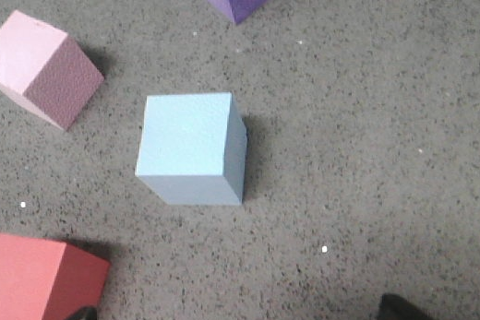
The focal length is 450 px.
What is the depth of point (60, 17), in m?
0.442
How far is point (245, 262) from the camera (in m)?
0.324
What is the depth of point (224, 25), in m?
0.398
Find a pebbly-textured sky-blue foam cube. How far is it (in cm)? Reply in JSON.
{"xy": [191, 161], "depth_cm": 28.7}
